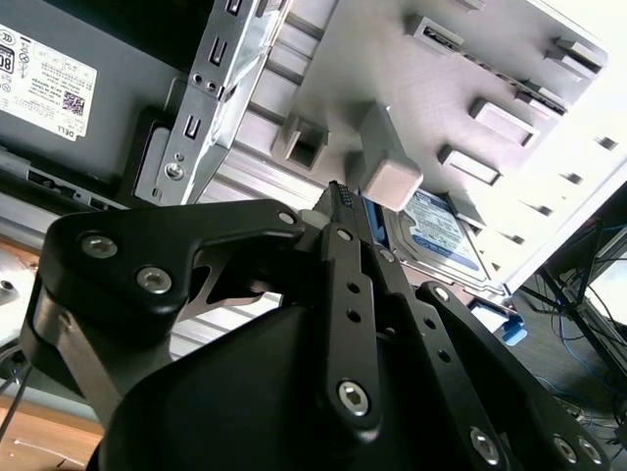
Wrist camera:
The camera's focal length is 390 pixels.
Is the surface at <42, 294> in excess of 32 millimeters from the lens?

yes

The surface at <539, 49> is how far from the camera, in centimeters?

30.8 centimeters

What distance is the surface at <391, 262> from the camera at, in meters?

0.122 meters

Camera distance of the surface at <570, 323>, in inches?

60.0 inches

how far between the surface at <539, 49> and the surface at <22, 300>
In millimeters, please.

575 millimeters

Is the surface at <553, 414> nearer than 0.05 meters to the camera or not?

no

